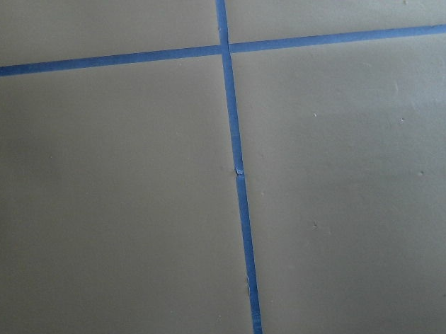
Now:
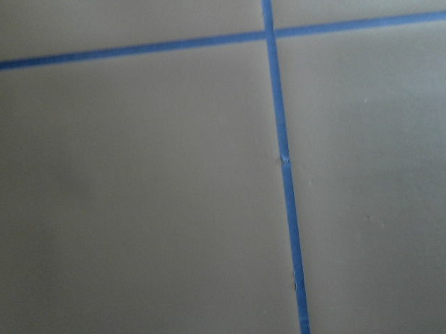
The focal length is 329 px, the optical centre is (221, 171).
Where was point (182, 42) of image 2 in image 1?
[137, 55]
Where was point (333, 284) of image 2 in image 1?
[283, 288]
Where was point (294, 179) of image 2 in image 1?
[247, 190]
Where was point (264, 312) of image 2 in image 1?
[219, 316]
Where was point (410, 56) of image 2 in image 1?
[357, 73]
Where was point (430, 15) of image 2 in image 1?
[377, 33]
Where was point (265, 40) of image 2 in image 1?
[220, 54]
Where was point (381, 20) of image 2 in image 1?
[331, 37]
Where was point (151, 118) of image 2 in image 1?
[107, 130]
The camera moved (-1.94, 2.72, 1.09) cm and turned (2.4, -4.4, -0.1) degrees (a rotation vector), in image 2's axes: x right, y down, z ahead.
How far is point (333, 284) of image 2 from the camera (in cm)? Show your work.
Match in image 1: (283, 288)
Lens distortion: small
Without the rotation = (283, 288) rotated by (-2.4, 4.4, 0.1) degrees = (311, 306)
Shift in x = 311 - 333 = -22 px
Pixels from centre = 311 - 221 = 90 px
Depth = (focal length * move right - pixels from centre * move ahead) / shift = (329 * (-1.94) - 90 * 1.09) / (-22) = (-638.26 - 98.1) / (-22) = -736.36 / (-22) = 33.5 cm
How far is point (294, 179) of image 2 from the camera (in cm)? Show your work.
Match in image 1: (247, 190)
Lens distortion: small
Without the rotation = (247, 190) rotated by (-2.4, 4.4, 0.1) degrees = (273, 204)
Shift in y = 204 - 179 = 25 px
Pixels from centre = 204 - 171 = 33 px
Depth = (focal length * move down - pixels from centre * move ahead) / shift = (329 * 2.72 - 33 * 1.09) / 25 = (894.88 - 35.97) / 25 = 858.91 / 25 = 34.4 cm
